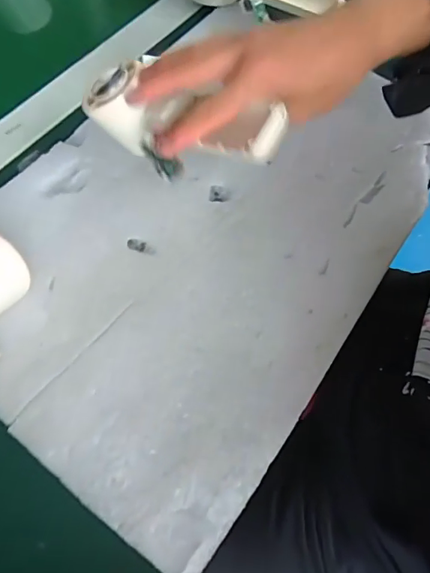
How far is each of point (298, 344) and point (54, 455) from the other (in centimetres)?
16.6

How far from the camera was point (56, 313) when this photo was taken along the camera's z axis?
0.339 metres

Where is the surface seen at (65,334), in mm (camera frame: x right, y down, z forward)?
(-98, 29, 334)

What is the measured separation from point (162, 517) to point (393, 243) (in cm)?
23.8

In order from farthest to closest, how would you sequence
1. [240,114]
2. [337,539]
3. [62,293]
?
[337,539] → [62,293] → [240,114]

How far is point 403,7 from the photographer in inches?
10.48

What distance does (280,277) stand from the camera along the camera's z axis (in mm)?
337

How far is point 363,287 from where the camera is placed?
0.324 meters

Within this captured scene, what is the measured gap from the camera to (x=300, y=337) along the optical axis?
0.322m

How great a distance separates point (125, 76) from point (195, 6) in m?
0.174

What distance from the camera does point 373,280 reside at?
0.325 metres

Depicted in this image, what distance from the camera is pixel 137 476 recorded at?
0.304 meters

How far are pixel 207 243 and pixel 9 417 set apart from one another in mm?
169

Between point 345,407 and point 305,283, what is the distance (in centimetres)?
13.2

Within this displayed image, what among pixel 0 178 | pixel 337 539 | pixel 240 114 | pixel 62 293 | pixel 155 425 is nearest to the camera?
pixel 240 114

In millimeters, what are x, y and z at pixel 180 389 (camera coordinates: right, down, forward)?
(-20, 65, 316)

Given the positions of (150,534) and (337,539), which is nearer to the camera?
(150,534)

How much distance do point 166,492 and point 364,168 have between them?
0.905ft

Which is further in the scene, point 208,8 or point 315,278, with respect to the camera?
point 208,8

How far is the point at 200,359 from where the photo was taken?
0.322 metres

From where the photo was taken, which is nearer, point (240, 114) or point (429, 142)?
point (240, 114)

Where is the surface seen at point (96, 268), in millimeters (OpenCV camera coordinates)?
(-84, -16, 351)

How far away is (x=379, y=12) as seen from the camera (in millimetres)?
265
